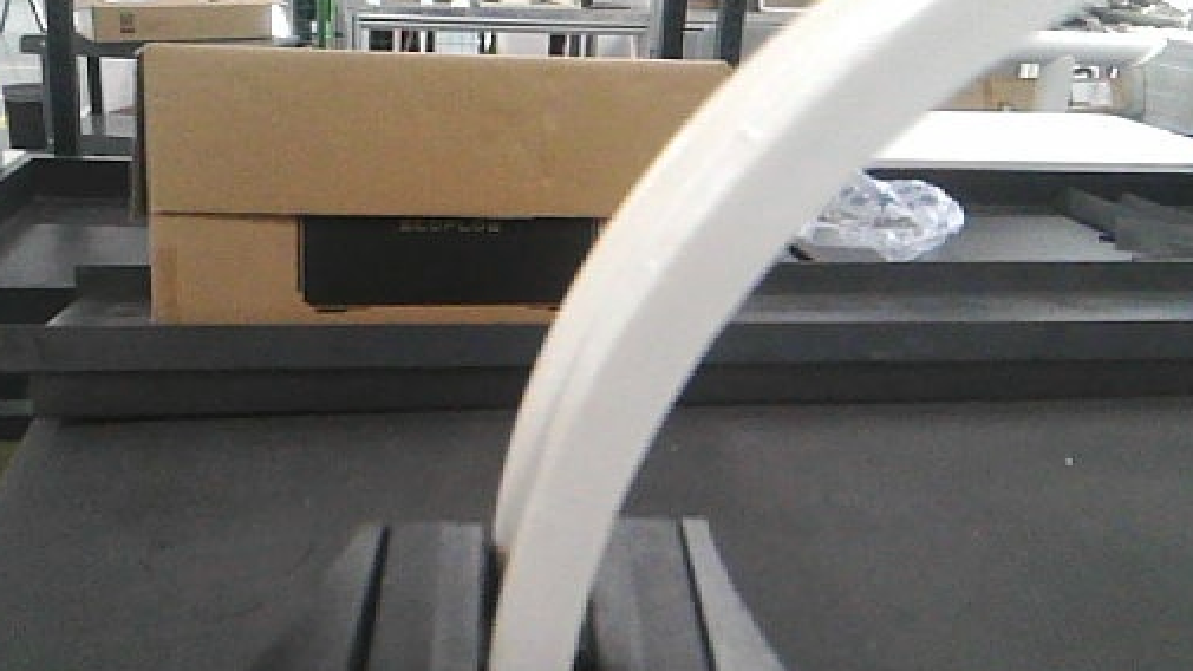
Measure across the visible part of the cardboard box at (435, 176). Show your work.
Actual span ~ 21.5 cm
Edge pixels: (435, 55), (435, 322)
Span in the image = 322 - 55 = 267 px
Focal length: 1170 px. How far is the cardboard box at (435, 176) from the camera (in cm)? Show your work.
Depth = focal length * actual span / span in the image = 1170 * 21.5 / 267 = 94.2 cm
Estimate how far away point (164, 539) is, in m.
0.764
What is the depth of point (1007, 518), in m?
0.843
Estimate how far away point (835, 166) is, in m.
0.078
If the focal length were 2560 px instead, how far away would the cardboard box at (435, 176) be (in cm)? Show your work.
Depth = focal length * actual span / span in the image = 2560 * 21.5 / 267 = 206.1 cm
